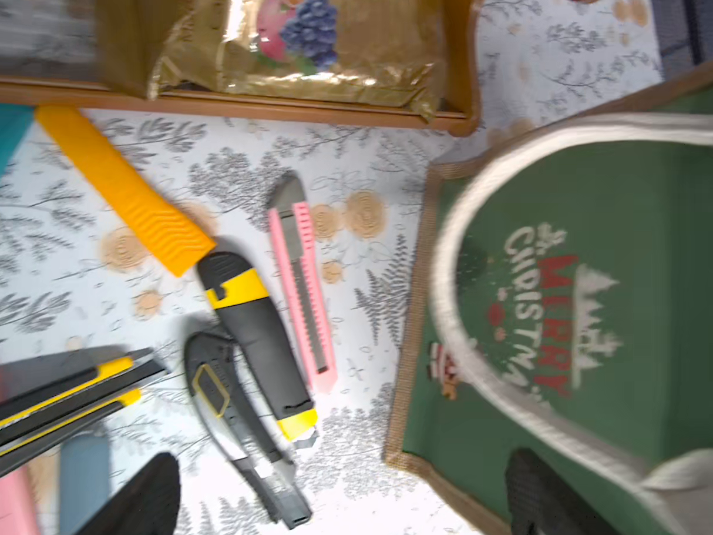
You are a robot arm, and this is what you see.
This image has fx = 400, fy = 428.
* **in-plane offset from the gripper's centerline to the smooth pink pen-shaped knife seen at (0, 504):** left: 7.9 in and down: 5.7 in
* **Wrist-cam up/down from the tool axis toward the crinkly gold snack bag seen at (306, 14):** up
* **the smooth pink pen-shaped knife seen at (0, 504) forward offset from the gripper tips along the gripper's axis:** 3.2 in
* **sideways offset of the crinkly gold snack bag seen at (306, 14) from fingertips:** left: 0.9 in
